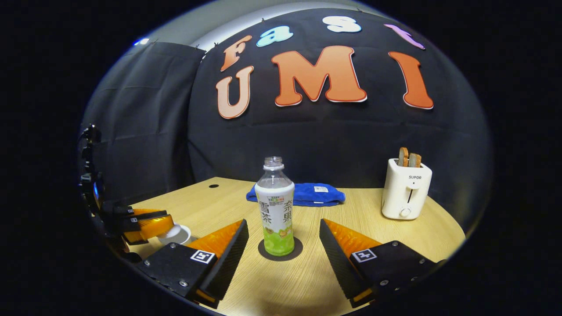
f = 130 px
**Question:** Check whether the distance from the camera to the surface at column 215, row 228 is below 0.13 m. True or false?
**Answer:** False.

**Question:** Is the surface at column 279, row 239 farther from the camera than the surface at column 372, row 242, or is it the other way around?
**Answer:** surface at column 279, row 239

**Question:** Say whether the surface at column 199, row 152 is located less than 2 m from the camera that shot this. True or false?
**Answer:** True.

